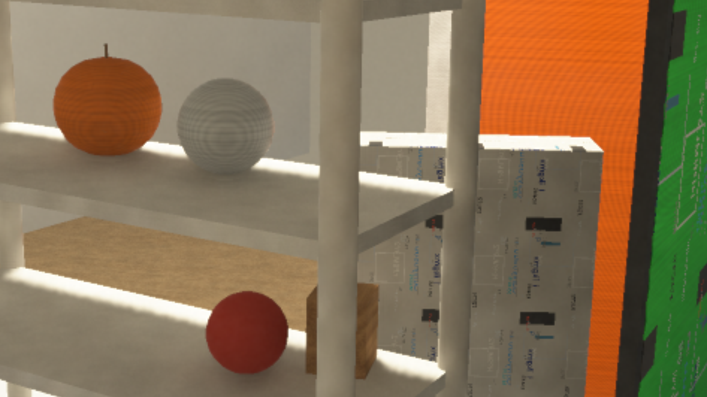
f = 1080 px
Q: Can you measure the point at (489,317) to the ball @ (247,332)?
a) 10 centimetres
b) 22 centimetres
A: b)
Q: Let me know the depth of the point at (224,314).
a) 72 centimetres
b) 156 centimetres
c) 338 centimetres
d) 732 centimetres
A: a)
Q: Give the depth of the ball @ (247,332) relative to the camera.
a) 130 centimetres
b) 71 centimetres
A: b)
Q: distance from camera to the point at (498,242)?
a) 123 centimetres
b) 82 centimetres
A: b)
Q: Is the point at (470,193) located more distant from the camera compared to the point at (640,160)?
a) Yes
b) No
A: a)
Q: Work out how far the point at (272,232) is from the camera's viewpoint.
a) 61 centimetres
b) 110 centimetres
A: a)
Q: The point at (190,320) — depth?
a) 84 centimetres
b) 146 centimetres
A: a)
Q: the camera and the point at (489,317) less than 60 centimetres apart?
a) No
b) Yes
A: a)
